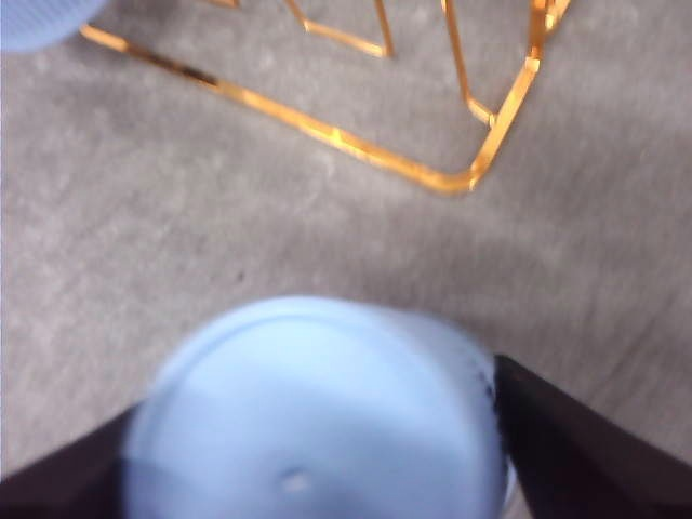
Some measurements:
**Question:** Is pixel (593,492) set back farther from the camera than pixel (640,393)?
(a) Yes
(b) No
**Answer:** b

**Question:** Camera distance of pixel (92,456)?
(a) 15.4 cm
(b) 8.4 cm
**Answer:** b

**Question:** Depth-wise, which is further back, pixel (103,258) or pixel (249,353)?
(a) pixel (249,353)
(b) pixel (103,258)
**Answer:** b

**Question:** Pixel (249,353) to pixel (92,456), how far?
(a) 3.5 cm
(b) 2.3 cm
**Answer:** a

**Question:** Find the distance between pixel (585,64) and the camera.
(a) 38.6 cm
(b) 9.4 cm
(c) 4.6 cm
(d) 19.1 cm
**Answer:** d

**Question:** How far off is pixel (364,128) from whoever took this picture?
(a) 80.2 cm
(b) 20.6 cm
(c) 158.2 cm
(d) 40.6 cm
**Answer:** b

